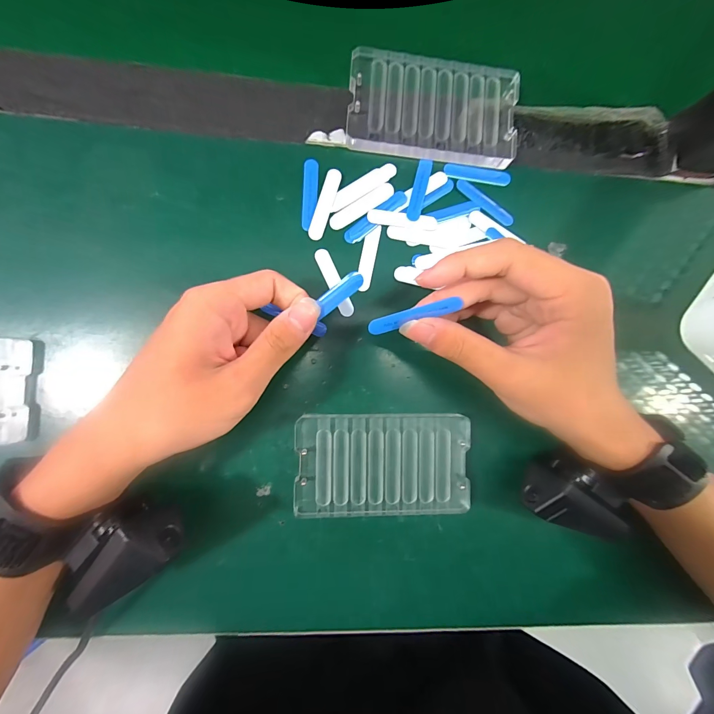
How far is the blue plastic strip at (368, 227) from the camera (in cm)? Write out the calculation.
Opposite edges: (346, 241), (404, 193)
True size ≈ 5.5 cm
Size in the image = sqrt((404 - 346)^2 + (241 - 193)^2) = 75 px
Focal length ≈ 330 px
Depth = focal length * true size / size in the image = 330 * 5.5 / 75 = 24.2 cm
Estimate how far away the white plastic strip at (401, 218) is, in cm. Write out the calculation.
Opposite edges: (366, 215), (437, 224)
True size ≈ 5.1 cm
Size in the image = sqrt((437 - 366)^2 + (224 - 215)^2) = 72 px
Depth = focal length * true size / size in the image = 330 * 5.1 / 72 = 23.4 cm
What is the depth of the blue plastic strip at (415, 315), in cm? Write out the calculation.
Opposite edges: (367, 330), (463, 301)
True size ≈ 5.3 cm
Size in the image = sqrt((463 - 367)^2 + (330 - 301)^2) = 100 px
Depth = focal length * true size / size in the image = 330 * 5.3 / 100 = 17.5 cm
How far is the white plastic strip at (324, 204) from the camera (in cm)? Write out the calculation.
Opposite edges: (336, 169), (313, 240)
True size ≈ 5.3 cm
Size in the image = sqrt((336 - 313)^2 + (240 - 169)^2) = 75 px
Depth = focal length * true size / size in the image = 330 * 5.3 / 75 = 23.3 cm
